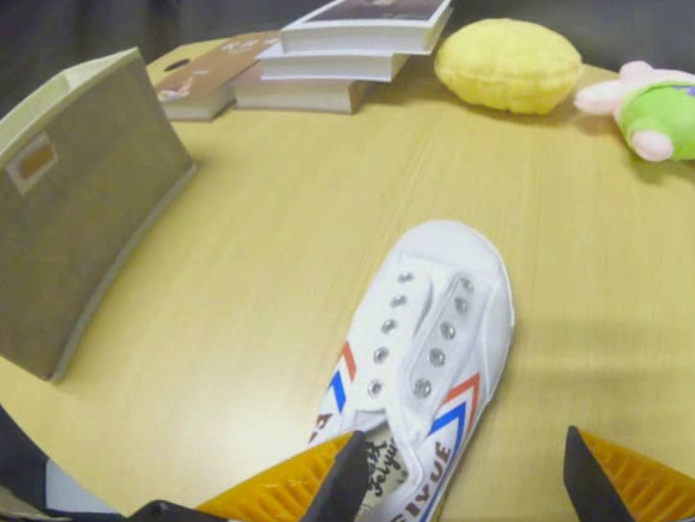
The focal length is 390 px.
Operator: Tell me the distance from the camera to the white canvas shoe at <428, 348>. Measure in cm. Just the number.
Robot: 18.0
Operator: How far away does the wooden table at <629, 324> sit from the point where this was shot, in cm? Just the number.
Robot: 20.8
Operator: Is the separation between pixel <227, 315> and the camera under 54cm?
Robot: Yes.
